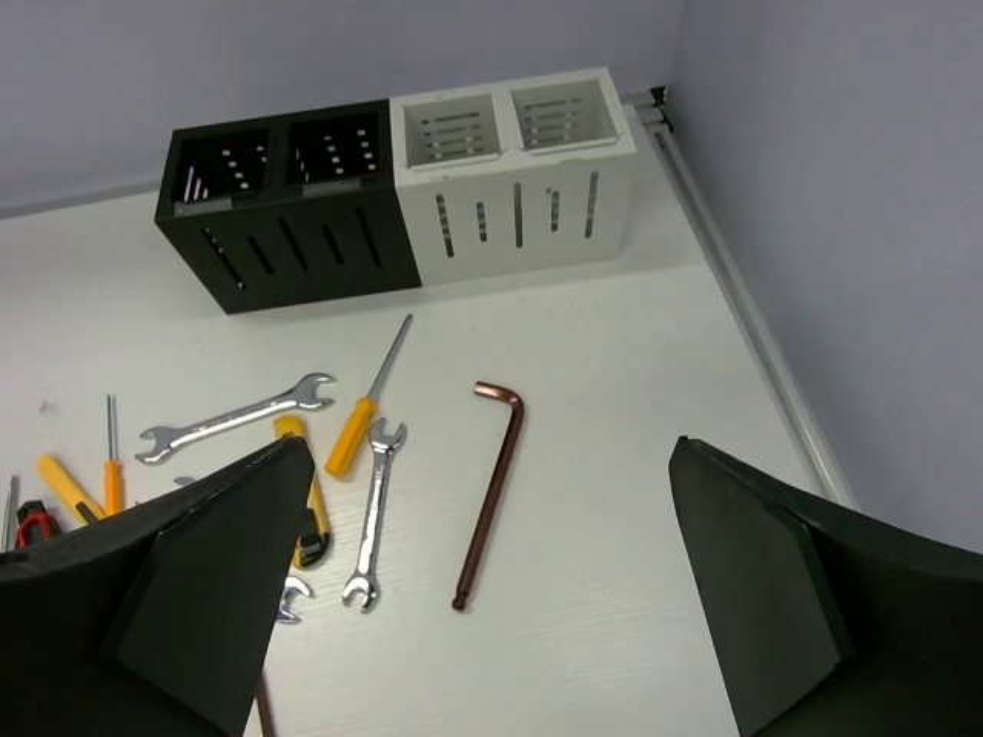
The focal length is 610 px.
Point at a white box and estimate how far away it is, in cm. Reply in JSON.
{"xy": [513, 169], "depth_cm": 46.2}
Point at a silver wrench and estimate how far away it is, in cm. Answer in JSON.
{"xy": [363, 582], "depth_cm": 43.5}
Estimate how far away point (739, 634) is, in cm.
10.7
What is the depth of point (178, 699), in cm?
8.9
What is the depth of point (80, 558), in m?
0.074
